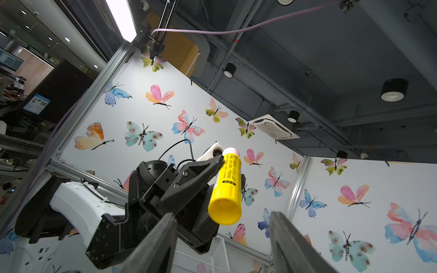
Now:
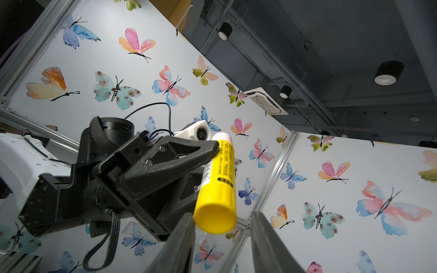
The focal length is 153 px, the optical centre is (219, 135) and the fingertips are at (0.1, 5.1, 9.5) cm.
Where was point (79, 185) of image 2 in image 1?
[132, 220]
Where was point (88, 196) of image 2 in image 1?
[141, 226]
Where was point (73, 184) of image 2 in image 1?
[128, 219]
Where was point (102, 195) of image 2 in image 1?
[150, 222]
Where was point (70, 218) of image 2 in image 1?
[130, 248]
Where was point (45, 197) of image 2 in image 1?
[108, 233]
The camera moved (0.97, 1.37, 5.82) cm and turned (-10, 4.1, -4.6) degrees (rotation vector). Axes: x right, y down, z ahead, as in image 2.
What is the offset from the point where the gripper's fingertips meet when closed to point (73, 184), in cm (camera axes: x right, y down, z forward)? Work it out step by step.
Match in image 1: (128, 219)
Lens distortion: small
With the camera's turn undone = (128, 219) rotated by (10, -4.1, 4.6) degrees = (115, 182)
Shift in x = 115 - 73 = 42 px
Pixels from centre = 115 - 219 = -104 px
Depth = (focal length * move right - pixels from centre * move ahead) / shift = (153 * 0.97 - (-104) * 5.82) / 42 = (148.41 - (-605.28)) / 42 = 753.69 / 42 = 17.9 cm
Right of the camera ≈ -17.2 cm
Down from the camera ≈ 5.4 cm
From the fingertips = (right, down, depth) - fingertips = (-17.2, 5.4, 17.9) - (0.1, 5.1, 9.5) = (-17.3, 0.3, 8.4) cm
Would closing now pinch that exact spot? no
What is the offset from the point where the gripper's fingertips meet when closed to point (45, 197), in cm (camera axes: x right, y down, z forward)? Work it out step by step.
Match in image 1: (108, 233)
Lens distortion: small
With the camera's turn undone = (108, 233) rotated by (10, -4.1, 4.6) degrees = (95, 194)
Shift in x = 95 - 45 = 50 px
Pixels from centre = 95 - 219 = -124 px
Depth = (focal length * move right - pixels from centre * move ahead) / shift = (153 * 0.97 - (-124) * 5.82) / 50 = (148.41 - (-721.68)) / 50 = 870.09 / 50 = 17.4 cm
Right of the camera ≈ -19.9 cm
Down from the camera ≈ 6.6 cm
From the fingertips = (right, down, depth) - fingertips = (-19.9, 6.6, 17.4) - (0.1, 5.1, 9.5) = (-20.0, 1.5, 7.9) cm
Would closing now pinch that exact spot? no
